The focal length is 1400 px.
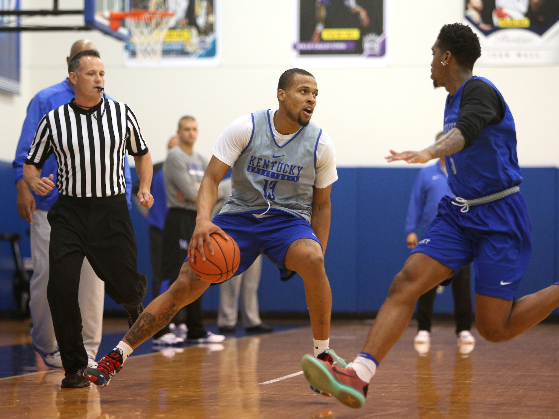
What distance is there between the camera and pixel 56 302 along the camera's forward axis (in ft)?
25.8

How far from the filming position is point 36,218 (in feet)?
30.5

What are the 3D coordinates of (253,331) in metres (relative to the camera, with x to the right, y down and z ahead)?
(-0.29, 1.39, 16.05)

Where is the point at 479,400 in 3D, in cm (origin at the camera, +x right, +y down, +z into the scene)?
(104, 100, 732)

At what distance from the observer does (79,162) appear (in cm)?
813

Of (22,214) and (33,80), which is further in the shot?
(33,80)

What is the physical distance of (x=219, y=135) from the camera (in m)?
21.1

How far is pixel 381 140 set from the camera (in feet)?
67.2

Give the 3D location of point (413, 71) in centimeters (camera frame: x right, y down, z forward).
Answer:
(195, -201, 2039)

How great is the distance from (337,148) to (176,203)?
7329 mm

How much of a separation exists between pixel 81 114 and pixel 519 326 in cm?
297

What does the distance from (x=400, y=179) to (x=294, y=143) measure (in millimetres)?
11726

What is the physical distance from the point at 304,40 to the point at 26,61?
4.24 meters

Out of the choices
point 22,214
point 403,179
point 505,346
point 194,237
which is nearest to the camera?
point 194,237

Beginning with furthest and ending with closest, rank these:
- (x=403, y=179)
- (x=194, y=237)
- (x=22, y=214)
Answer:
(x=403, y=179) → (x=22, y=214) → (x=194, y=237)

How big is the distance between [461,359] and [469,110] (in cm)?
496

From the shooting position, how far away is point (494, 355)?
11569 mm

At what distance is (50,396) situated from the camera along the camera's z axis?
293 inches

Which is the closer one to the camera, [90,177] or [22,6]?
[90,177]

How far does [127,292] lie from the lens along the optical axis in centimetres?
818

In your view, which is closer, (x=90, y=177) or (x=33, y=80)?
(x=90, y=177)

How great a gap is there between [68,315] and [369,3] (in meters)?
13.2

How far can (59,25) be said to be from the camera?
21.1m
